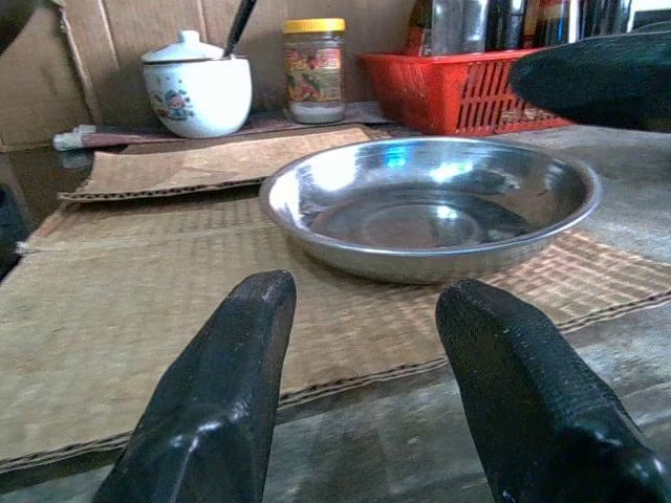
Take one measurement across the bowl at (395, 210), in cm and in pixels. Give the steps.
Real span: about 13.3 cm
Edge pixels: (264, 210), (592, 210)
Span in the image = 592 - 264 = 328 px
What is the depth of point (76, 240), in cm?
23.8
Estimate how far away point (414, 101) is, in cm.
46.8
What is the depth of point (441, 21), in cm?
42.7
